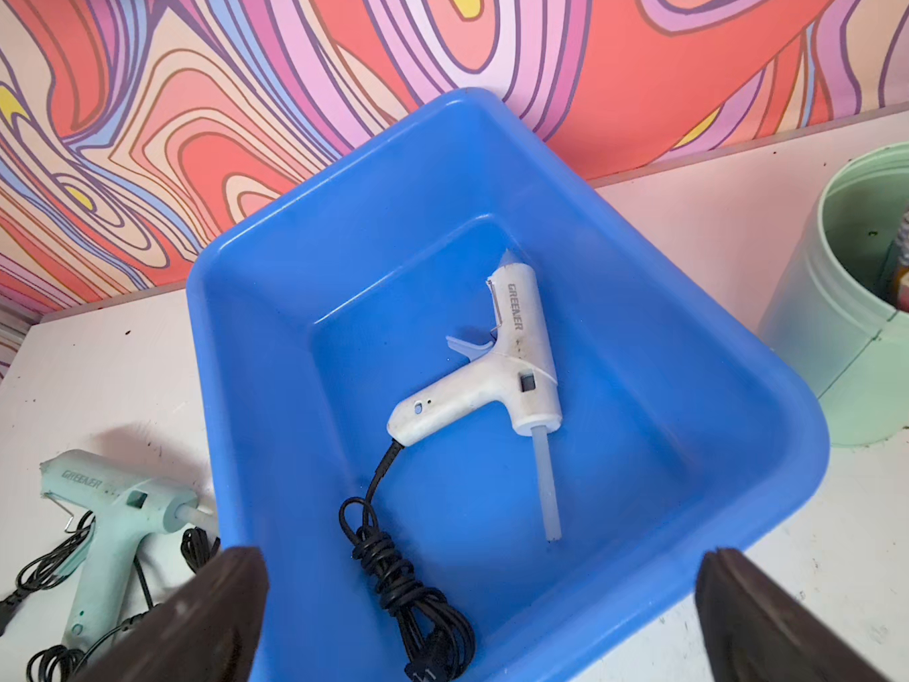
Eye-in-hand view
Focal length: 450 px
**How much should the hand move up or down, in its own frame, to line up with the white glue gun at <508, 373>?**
4.3 inches down

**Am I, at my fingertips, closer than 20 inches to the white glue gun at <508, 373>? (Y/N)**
Y

